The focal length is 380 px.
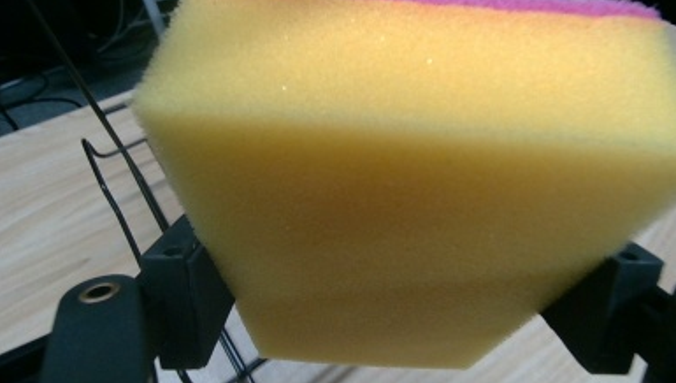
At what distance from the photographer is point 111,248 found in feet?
0.861

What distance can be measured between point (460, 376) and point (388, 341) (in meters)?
0.143

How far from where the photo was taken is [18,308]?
23.7 centimetres

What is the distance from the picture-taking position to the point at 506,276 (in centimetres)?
6.1

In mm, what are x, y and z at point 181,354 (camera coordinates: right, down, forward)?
(-29, 31, 72)

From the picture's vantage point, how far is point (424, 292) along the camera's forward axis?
0.067 metres

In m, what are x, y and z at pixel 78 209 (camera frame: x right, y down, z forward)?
(-0.194, 0.014, 0.284)

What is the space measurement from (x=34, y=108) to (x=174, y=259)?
177.7cm

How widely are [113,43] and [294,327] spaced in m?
1.979

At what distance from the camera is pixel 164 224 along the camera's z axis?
0.269 metres

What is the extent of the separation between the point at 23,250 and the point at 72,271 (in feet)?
0.148

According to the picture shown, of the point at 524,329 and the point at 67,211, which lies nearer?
the point at 524,329

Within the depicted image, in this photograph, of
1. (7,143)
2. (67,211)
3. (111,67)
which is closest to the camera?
(67,211)

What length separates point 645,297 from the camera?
0.213 feet

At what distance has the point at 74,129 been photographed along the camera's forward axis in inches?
13.49

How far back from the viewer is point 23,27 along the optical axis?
136.6 cm

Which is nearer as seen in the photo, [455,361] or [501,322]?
[501,322]
